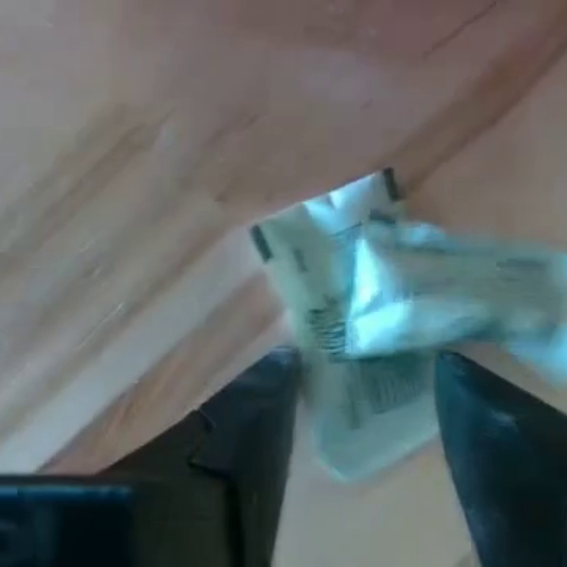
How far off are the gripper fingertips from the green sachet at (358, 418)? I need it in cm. 1.2 cm
